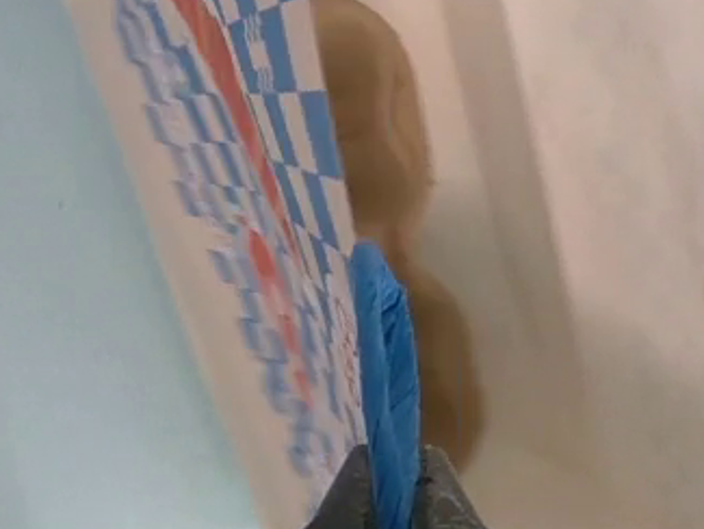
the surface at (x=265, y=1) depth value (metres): 0.132
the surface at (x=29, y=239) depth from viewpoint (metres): 0.430
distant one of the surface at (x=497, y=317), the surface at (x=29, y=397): surface at (x=29, y=397)
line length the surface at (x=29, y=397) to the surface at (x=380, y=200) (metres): 0.201
